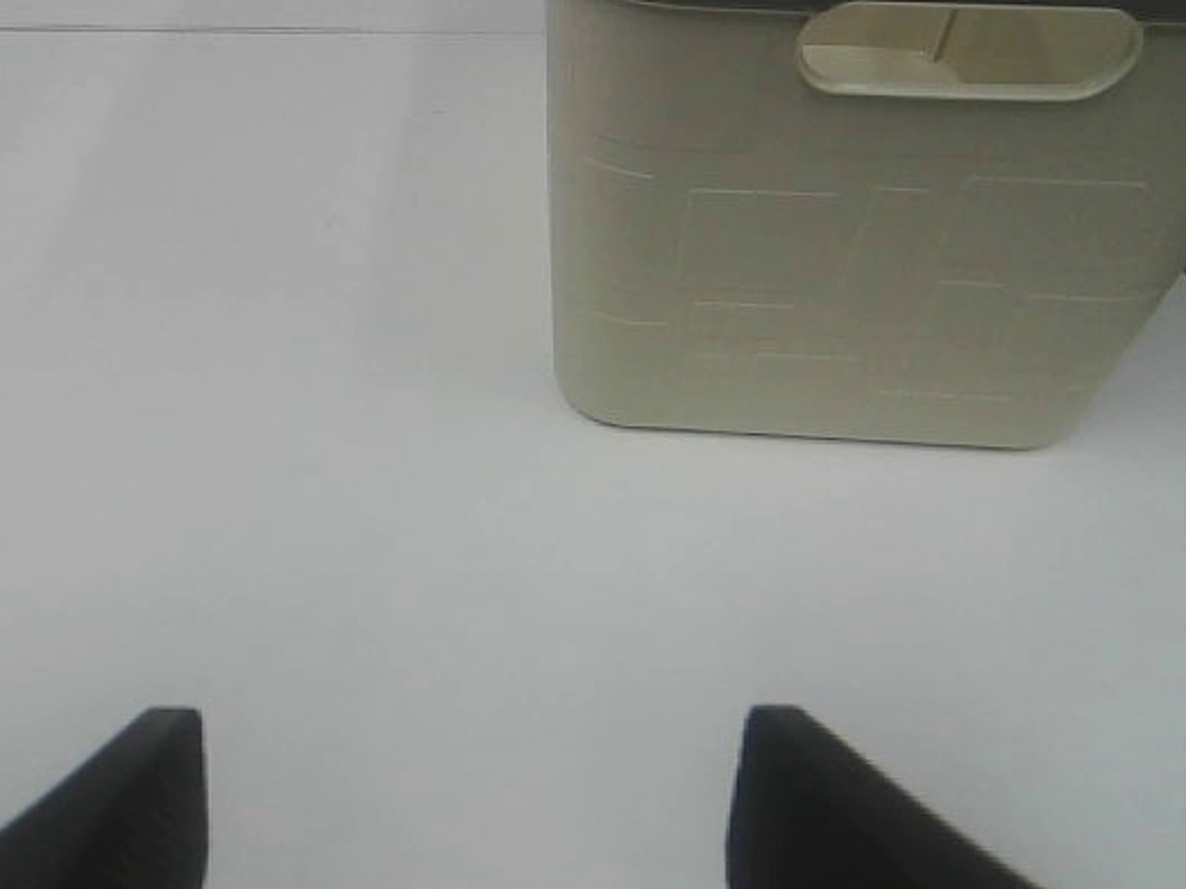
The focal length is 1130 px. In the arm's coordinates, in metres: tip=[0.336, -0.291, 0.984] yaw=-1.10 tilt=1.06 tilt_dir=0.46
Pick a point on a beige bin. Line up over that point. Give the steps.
Beige bin: pixel (846, 218)
Spot straight below the gripper: below the picture
Offset right in the picture ~ 0.131 m
Offset up in the picture ~ 0.252 m
Picture right, in the arm's axes = (cos(yaw), sin(yaw)) = (cos(-1.10), sin(-1.10)) = (0.454, -0.891)
Picture up, in the arm's axes = (-sin(yaw), cos(yaw)) = (0.891, 0.454)
Move = offset right * picture right + offset up * picture up = 0.131 * (0.454, -0.891) + 0.252 * (0.891, 0.454) = (0.284, -0.002) m
Goal = tip + move = (0.336, -0.291) + (0.284, -0.002) = (0.620, -0.293) m
Length of the move = sqrt(0.284**2 + (-0.002)**2) = 0.284 m
Already lined up (within 0.02 m)? 0.284 >= 0.02, so no
